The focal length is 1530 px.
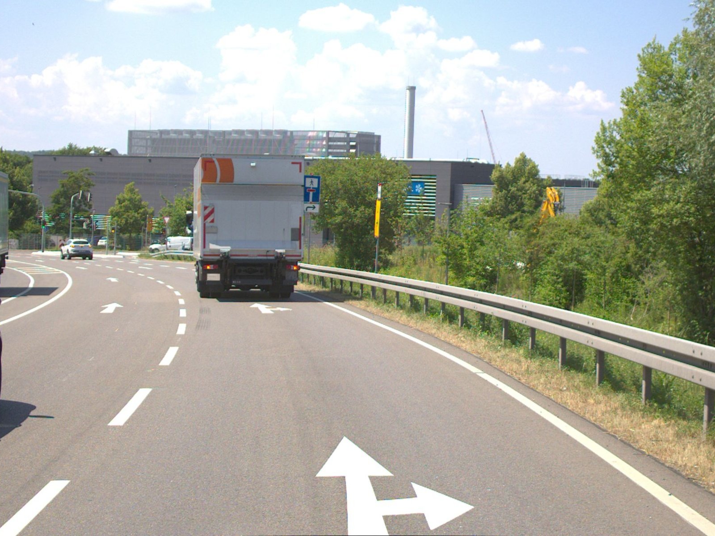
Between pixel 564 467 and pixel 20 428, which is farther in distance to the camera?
pixel 20 428

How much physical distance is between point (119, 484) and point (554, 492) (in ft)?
8.84

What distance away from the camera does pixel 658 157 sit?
40097 mm

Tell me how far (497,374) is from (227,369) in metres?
3.12

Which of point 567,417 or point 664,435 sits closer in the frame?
point 664,435

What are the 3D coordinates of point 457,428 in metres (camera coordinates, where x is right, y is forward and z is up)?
(0.82, 12.58, -1.31)

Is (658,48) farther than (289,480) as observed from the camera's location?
Yes

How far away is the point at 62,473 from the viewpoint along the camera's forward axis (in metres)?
10.0

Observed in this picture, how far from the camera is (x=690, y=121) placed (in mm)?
38852

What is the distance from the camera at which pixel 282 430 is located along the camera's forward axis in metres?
12.4

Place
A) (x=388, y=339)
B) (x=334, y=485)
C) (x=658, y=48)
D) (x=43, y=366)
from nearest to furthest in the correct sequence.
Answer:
1. (x=334, y=485)
2. (x=43, y=366)
3. (x=388, y=339)
4. (x=658, y=48)

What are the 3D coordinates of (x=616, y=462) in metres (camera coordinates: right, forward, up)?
(1.83, 10.79, -1.36)

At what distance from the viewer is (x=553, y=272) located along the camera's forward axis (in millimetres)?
64382

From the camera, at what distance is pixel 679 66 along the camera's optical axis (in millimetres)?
40341

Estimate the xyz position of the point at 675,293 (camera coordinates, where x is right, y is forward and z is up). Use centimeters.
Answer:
(1007, 4844, -79)

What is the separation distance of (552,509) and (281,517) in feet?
5.16

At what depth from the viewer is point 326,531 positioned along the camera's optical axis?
807cm

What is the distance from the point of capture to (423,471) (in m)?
10.4

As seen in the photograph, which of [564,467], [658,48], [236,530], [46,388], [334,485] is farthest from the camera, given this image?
[658,48]

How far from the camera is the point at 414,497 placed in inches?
361

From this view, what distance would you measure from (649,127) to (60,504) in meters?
32.7

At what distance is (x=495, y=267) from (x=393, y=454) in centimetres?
6147

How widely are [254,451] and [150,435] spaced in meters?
1.23
